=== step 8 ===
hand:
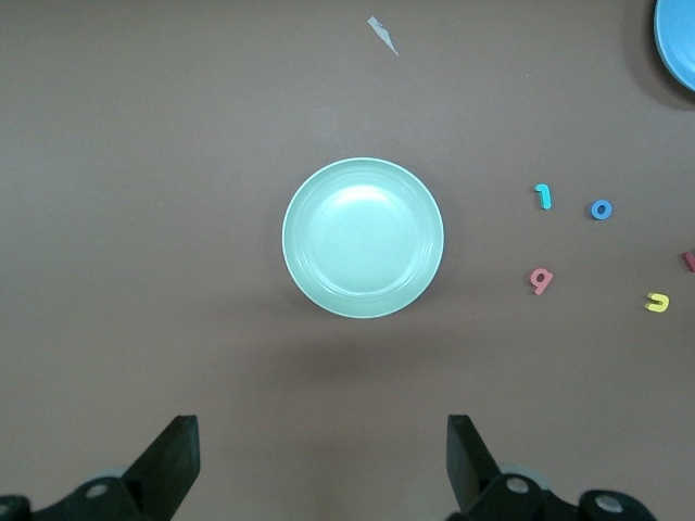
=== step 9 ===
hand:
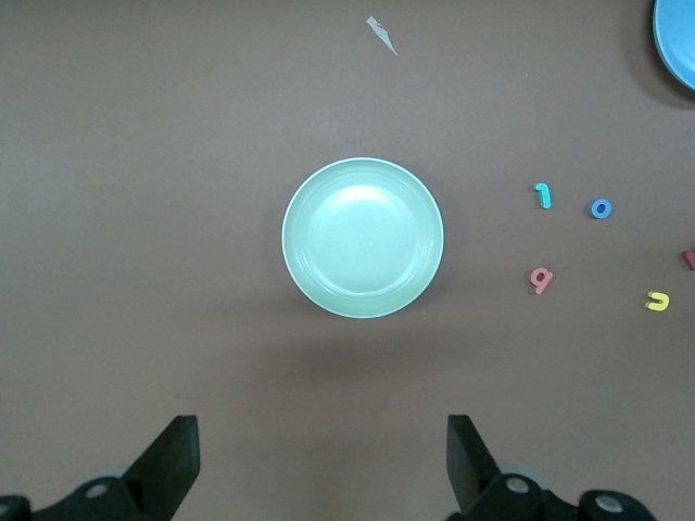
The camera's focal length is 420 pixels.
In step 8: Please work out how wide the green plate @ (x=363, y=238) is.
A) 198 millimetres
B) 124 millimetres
A) 198 millimetres
